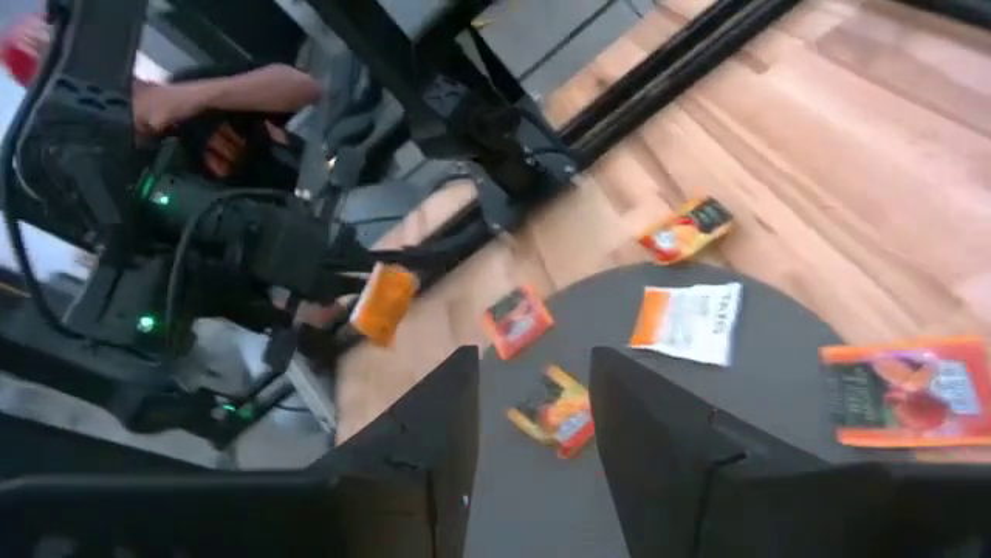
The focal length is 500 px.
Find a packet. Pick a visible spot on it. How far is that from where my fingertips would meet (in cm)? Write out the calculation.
Where the fingertips would meet: pixel (539, 367), depth ≈ 10.9 cm
Packet: pixel (686, 320), depth ≈ 39.8 cm
Ahead = object depth − fingertip depth = 39.8 − 10.9 = 28.9 cm
Right of the fingertips ≈ 14.5 cm
Down from the fingertips ≈ 1.2 cm
Distance = √(ahead² + right² + down²) = √(28.9² + 14.5² + 1.2²) = 32.4 cm
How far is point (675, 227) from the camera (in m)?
0.45
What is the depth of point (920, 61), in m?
0.39
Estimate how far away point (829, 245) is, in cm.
36.5
